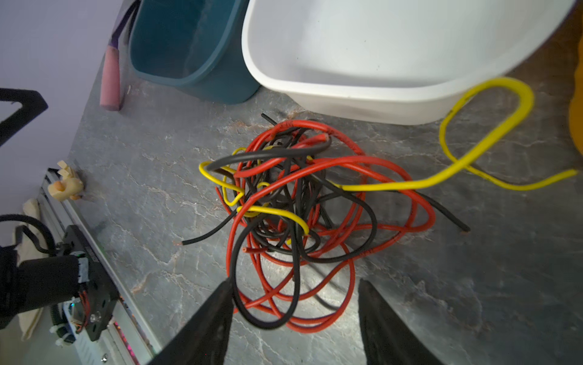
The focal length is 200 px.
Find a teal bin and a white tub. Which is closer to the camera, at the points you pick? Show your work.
Teal bin: pixel (185, 42), depth: about 26.7 cm
White tub: pixel (383, 61), depth: about 16.1 cm
Depths: 16.1 < 26.7
Closer to the camera: white tub
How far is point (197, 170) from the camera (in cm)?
24.5
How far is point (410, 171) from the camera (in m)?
0.144
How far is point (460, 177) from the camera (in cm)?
13.1
